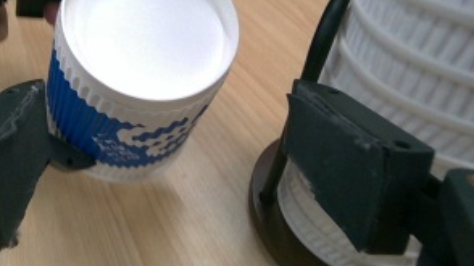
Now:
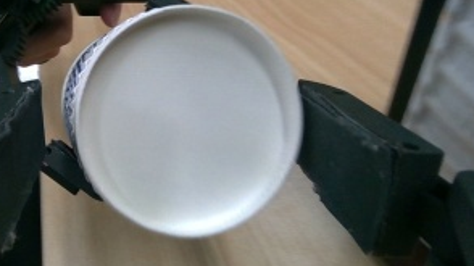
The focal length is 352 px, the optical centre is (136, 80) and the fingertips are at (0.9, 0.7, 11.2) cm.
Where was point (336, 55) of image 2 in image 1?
[243, 77]
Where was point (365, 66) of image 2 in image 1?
[265, 88]
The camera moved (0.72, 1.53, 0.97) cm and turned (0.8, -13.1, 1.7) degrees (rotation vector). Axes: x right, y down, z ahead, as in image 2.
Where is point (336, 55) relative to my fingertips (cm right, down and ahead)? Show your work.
In image 1: (243, 77)
Lens distortion: small
Corrected for the turn = (243, 77) rotated by (-0.8, 13.1, -1.7) degrees = (339, 77)
Shift in y = 77 − 55 = 22 px
Pixels from centre = 77 − 80 = -3 px
Depth = (focal length × move down − pixels from centre × move ahead) / shift = (352 × 1.53 − (-3) × 0.97) / 22 = (538.56 − (-2.91)) / 22 = 541.47 / 22 = 24.6 cm
Right of the camera = (x − centre x) × depth / focal length = (336 − 136) × 24.6 / 352 = 14.0 cm
Down from the camera = (y − centre y) × depth / focal length = (55 − 80) × 24.6 / 352 = -1.7 cm
From the fingertips = (right, down, depth) − fingertips = (14.0, -1.7, 24.6) − (0.9, 0.7, 11.2) = (13.1, -2.4, 13.4) cm
Between the fingers? no
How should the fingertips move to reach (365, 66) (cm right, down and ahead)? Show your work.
In image 1: (265, 88)
Lens distortion: small
Corrected for the turn = (265, 88) rotated by (-0.8, 13.1, -1.7) degrees = (367, 89)
Shift in y = 89 − 66 = 23 px
Pixels from centre = 89 − 80 = 9 px
Depth = (focal length × move down − pixels from centre × move ahead) / shift = (352 × 1.53 − 9 × 0.97) / 23 = (538.56 − 8.73) / 23 = 529.83 / 23 = 23.0 cm
Right of the camera = (x − centre x) × depth / focal length = (365 − 136) × 23.0 / 352 = 15.0 cm
Down from the camera = (y − centre y) × depth / focal length = (66 − 80) × 23.0 / 352 = -0.9 cm
From the fingertips = (right, down, depth) − fingertips = (15.0, -0.9, 23.0) − (0.9, 0.7, 11.2) = (14.1, -1.6, 11.8) cm
Between the fingers? no
